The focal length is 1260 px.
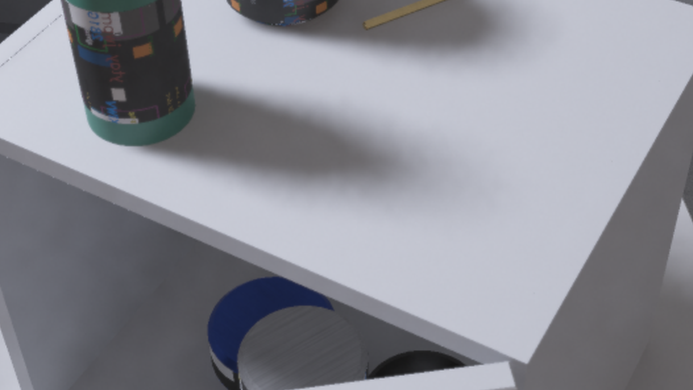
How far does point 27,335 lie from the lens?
0.765 m

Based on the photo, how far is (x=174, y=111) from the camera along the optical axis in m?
0.603

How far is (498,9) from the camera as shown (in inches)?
26.63

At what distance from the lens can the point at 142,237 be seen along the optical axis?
0.848m

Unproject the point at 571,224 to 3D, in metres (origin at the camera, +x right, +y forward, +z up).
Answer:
(0.101, 0.566, -0.013)

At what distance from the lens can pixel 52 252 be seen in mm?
757

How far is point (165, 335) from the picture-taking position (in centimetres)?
86.2

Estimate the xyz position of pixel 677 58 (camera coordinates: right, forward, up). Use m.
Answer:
(0.170, 0.644, 0.070)

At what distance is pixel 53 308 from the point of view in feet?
2.560

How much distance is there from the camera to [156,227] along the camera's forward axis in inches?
33.81

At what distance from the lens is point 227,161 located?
1.964 ft
